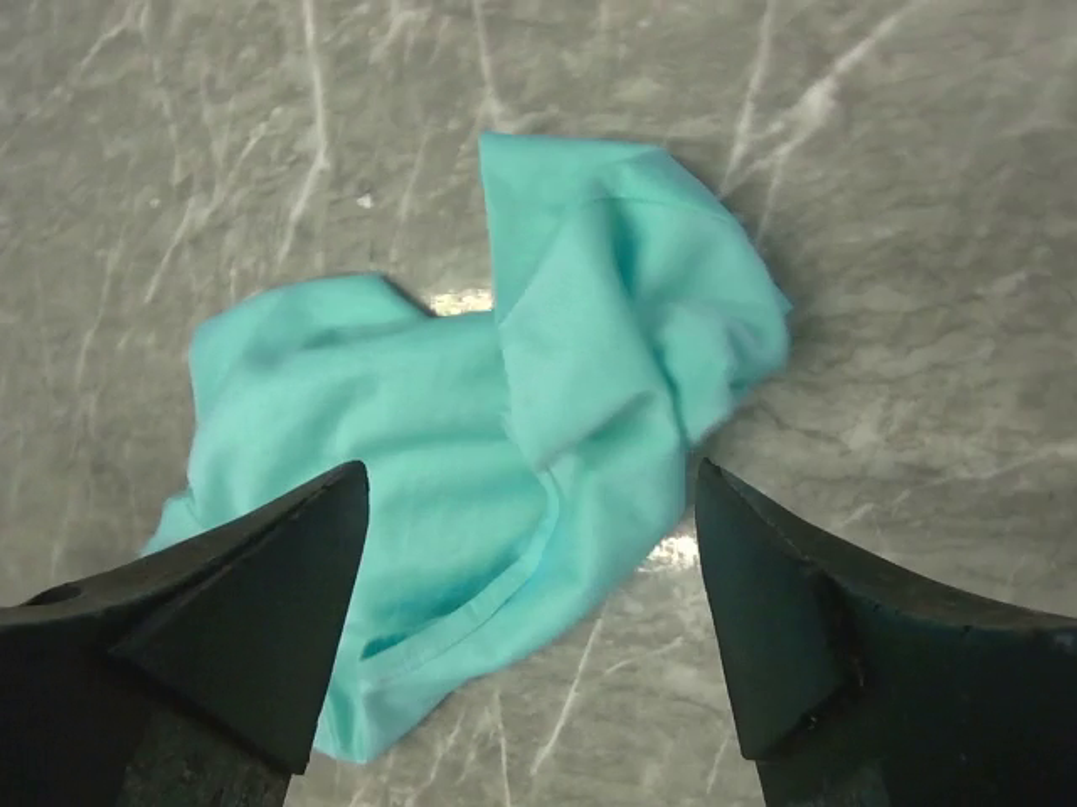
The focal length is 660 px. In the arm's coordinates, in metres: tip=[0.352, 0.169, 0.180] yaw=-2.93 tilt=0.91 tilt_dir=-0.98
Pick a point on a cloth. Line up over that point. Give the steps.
Cloth: at (525, 432)
Where the gripper would land: (671, 433)
Error right in the picture: about -0.050 m
Error up in the picture: about 0.001 m
Picture right, in the arm's axes = (cos(yaw), sin(yaw)) = (cos(-2.93), sin(-2.93)) = (-0.978, -0.210)
Picture up, in the arm's axes = (-sin(yaw), cos(yaw)) = (0.210, -0.978)
Move = error right * picture right + error up * picture up = -0.050 * (-0.978, -0.210) + 0.001 * (0.210, -0.978) = (0.049, 0.010) m
Goal = tip + move = (0.352, 0.169) + (0.049, 0.010) = (0.401, 0.179) m
Distance to move = sqrt(0.049^2 + 0.010^2) = 0.050 m
Lined up before moving (within 0.02 m)? 0.050 >= 0.02, so no
